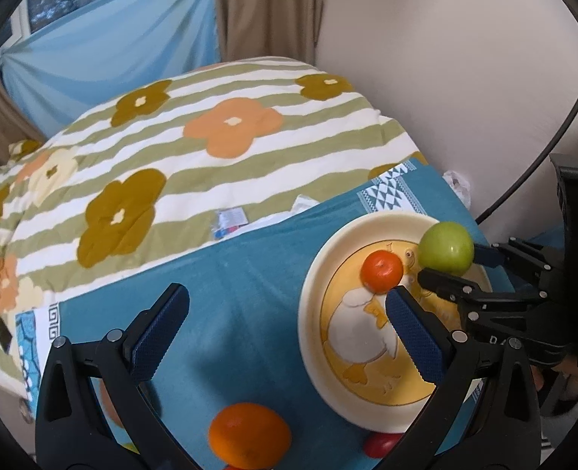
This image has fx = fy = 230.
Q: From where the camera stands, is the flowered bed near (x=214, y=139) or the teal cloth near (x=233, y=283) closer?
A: the teal cloth
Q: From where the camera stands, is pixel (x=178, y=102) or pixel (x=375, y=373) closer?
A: pixel (x=375, y=373)
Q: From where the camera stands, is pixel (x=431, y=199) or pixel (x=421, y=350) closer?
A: pixel (x=421, y=350)
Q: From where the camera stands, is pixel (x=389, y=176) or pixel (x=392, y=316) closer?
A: pixel (x=392, y=316)
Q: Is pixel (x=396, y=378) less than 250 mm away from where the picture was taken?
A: yes
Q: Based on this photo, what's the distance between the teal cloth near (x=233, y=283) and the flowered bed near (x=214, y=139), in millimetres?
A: 486 mm
